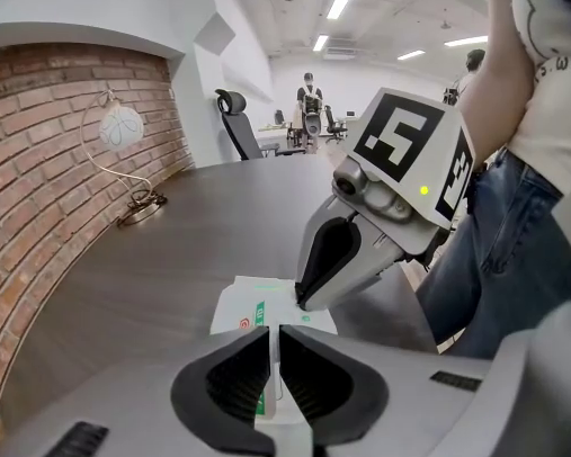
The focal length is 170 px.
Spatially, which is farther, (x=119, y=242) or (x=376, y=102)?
(x=119, y=242)

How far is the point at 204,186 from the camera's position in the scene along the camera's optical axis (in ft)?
1.950

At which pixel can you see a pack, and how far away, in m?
(259, 307), 0.157 m

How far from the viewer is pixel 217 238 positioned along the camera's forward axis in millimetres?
329

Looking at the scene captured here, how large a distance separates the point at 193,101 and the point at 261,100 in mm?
3204

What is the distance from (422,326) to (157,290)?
38.8cm

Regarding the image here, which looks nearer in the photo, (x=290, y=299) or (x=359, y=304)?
(x=290, y=299)

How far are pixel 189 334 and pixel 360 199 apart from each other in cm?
24.5

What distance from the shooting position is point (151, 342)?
0.157 meters

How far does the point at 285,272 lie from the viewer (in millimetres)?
246

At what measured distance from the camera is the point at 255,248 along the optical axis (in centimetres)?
29.6

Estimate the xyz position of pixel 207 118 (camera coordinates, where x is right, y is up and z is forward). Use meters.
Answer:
(-0.463, 0.680, 0.881)

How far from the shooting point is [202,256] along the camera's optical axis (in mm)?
289

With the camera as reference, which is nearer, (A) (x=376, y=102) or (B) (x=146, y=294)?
(A) (x=376, y=102)

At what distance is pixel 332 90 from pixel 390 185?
5.634m

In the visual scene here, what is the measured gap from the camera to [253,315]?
0.151m

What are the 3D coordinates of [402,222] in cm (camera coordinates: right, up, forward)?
(8.5, 0.5, 11.1)

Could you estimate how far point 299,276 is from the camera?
0.546 feet
